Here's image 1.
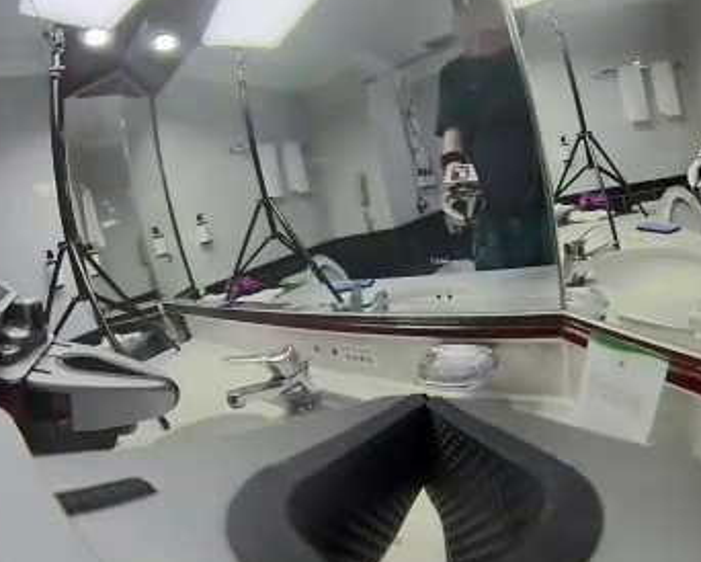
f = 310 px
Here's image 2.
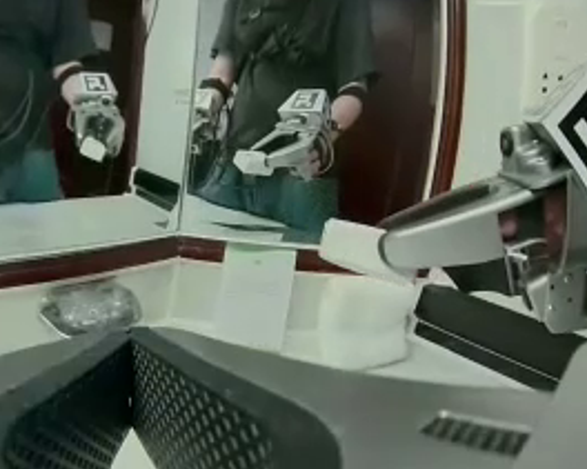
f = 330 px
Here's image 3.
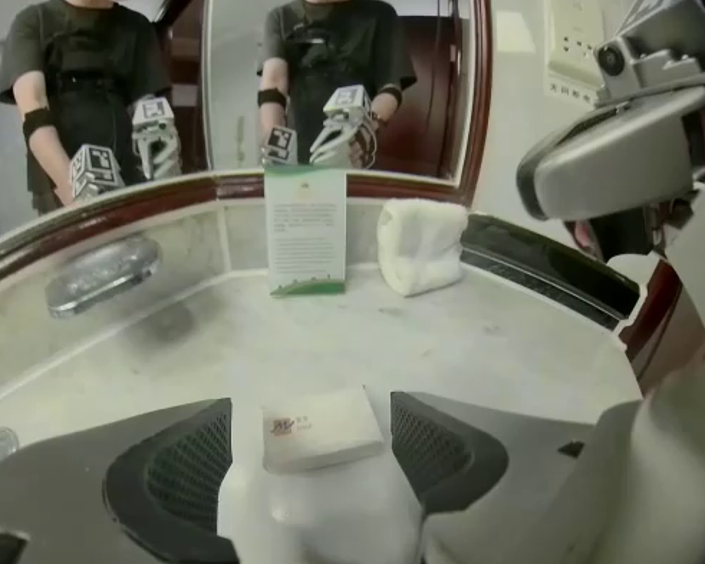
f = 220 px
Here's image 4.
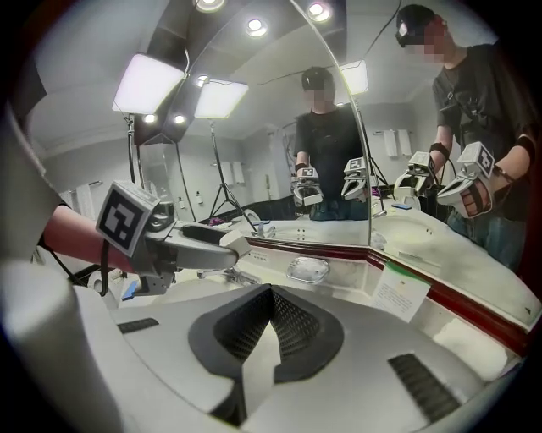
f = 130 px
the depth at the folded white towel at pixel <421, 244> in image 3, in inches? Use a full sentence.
Along the camera's viewing axis, the folded white towel at pixel <421, 244> in image 3 is 11.6 inches out.

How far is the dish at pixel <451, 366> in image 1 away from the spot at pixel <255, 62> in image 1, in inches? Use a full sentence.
Measured point to point, the dish at pixel <451, 366> in image 1 and the spot at pixel <255, 62> in image 1 are 89.0 inches apart.

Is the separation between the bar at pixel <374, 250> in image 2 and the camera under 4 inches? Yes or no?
No

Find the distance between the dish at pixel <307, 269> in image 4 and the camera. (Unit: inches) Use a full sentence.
The distance between the lens and the dish at pixel <307, 269> in image 4 is 12.3 inches.

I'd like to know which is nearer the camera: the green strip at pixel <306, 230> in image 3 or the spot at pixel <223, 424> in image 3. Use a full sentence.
Between the green strip at pixel <306, 230> in image 3 and the spot at pixel <223, 424> in image 3, the one more in the foreground is the spot at pixel <223, 424> in image 3.

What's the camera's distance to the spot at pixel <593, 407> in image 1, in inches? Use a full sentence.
The distance between the lens and the spot at pixel <593, 407> in image 1 is 9.8 inches.

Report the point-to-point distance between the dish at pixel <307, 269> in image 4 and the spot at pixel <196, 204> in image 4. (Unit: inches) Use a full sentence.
The dish at pixel <307, 269> in image 4 and the spot at pixel <196, 204> in image 4 sit about 66.1 inches from each other.

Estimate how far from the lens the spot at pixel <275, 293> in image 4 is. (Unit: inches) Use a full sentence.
The range from the camera to the spot at pixel <275, 293> in image 4 is 3.7 inches.

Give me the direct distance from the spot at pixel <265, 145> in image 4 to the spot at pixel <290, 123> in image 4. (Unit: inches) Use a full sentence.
A straight line from the spot at pixel <265, 145> in image 4 to the spot at pixel <290, 123> in image 4 would be 26.4 inches long.

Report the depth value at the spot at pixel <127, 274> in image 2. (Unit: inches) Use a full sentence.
As far as I can tell, the spot at pixel <127, 274> in image 2 is 15.3 inches from the camera.

